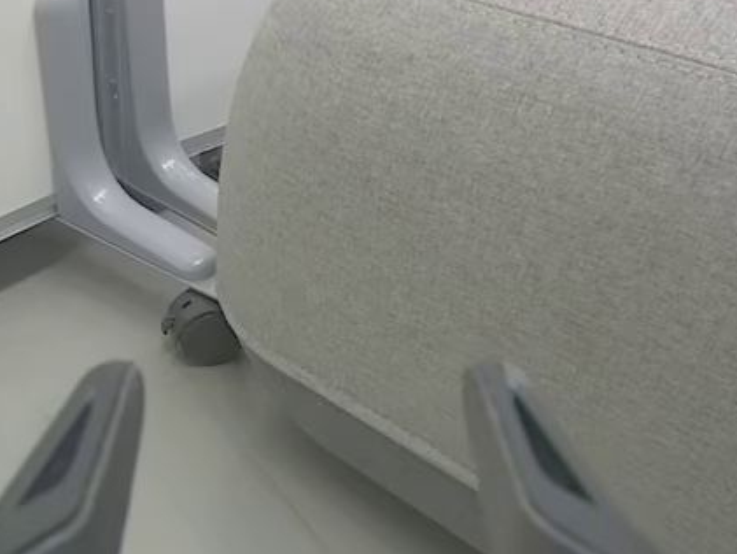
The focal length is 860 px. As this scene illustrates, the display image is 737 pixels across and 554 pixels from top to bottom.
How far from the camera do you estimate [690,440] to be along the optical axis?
33.4 cm

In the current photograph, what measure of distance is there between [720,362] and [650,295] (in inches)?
1.35

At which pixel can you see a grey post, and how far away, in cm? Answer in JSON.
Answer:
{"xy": [114, 72], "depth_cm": 69.6}

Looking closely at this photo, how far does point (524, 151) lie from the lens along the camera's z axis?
341 millimetres

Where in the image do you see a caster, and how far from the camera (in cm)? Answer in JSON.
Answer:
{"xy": [196, 323], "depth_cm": 64.6}

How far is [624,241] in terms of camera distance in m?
0.325

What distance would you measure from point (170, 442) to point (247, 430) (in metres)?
0.055

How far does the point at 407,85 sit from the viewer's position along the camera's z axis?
369 millimetres

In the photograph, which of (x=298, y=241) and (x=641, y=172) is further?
(x=298, y=241)

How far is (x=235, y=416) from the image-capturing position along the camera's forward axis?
61.2 cm

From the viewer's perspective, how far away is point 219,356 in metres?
0.661

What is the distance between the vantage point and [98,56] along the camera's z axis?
2.249ft

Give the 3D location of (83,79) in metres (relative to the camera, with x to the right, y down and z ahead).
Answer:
(-0.218, -0.152, 0.659)

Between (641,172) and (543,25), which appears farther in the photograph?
(543,25)

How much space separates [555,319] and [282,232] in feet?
0.503

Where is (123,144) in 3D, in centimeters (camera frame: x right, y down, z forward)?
(-20.7, -11.3, 73.0)

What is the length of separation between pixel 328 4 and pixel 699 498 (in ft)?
0.879

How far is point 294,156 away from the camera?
419 millimetres
